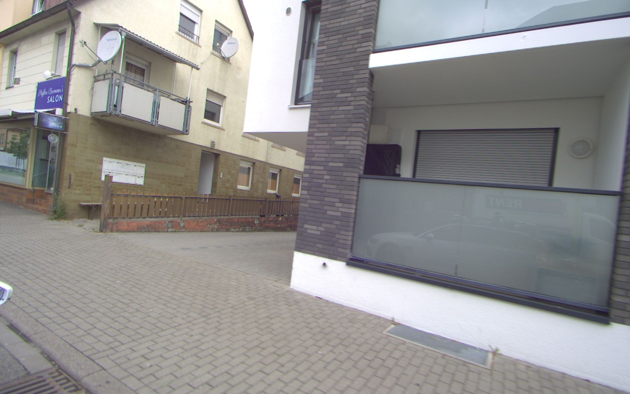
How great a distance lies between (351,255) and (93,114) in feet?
30.4

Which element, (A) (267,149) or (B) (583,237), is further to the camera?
(A) (267,149)

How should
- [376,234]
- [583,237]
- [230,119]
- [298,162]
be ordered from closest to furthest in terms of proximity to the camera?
1. [583,237]
2. [376,234]
3. [230,119]
4. [298,162]

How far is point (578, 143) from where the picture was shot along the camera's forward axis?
4687 mm

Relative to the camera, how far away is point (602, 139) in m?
4.52

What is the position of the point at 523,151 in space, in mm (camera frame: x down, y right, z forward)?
(-835, 3320, 5181)

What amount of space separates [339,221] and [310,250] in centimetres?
65

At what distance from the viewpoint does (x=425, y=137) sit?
6017 mm

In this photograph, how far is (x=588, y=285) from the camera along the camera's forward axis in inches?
131

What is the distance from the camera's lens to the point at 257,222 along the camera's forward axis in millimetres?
13064

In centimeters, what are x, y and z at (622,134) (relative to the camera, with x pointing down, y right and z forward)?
(-77, 342, 362)

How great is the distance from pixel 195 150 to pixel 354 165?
992cm

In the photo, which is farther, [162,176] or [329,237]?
[162,176]

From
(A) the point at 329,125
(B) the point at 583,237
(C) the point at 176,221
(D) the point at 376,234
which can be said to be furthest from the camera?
(C) the point at 176,221

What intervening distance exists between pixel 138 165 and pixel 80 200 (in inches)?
80.7

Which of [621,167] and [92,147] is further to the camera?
[92,147]

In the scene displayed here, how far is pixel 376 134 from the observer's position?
595 cm

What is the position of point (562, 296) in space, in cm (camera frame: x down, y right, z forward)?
(93, 261, 343)

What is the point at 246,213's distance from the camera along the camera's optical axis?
498 inches

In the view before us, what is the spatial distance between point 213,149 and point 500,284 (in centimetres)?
1216

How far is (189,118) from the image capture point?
1237cm

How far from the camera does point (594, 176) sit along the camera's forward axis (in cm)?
462

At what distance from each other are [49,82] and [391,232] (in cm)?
1147
